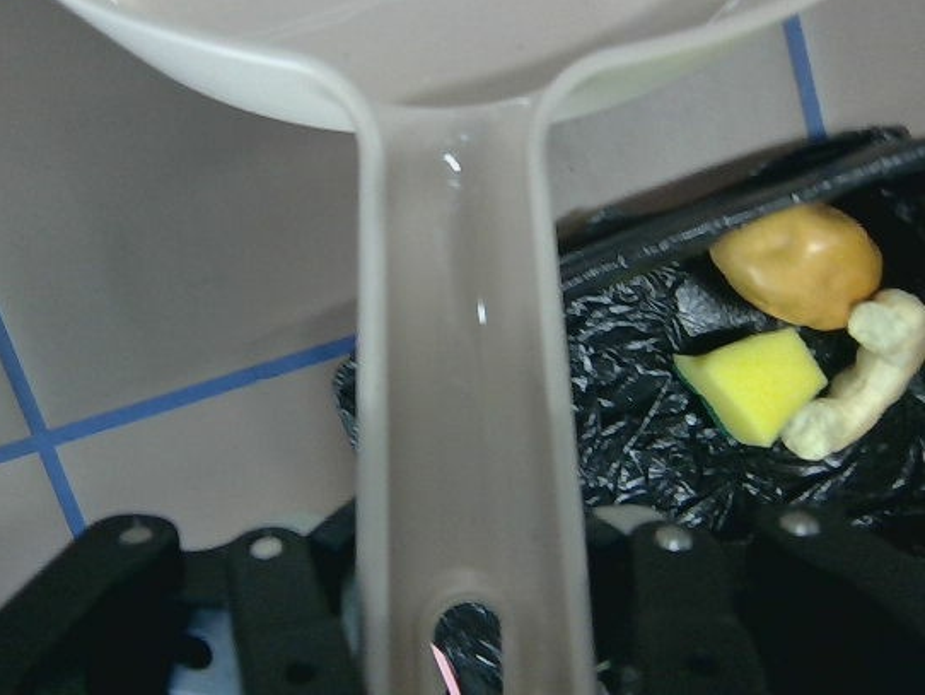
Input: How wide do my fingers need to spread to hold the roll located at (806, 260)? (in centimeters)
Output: 6.3 centimeters
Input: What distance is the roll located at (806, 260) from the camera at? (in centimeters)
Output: 40.1 centimeters
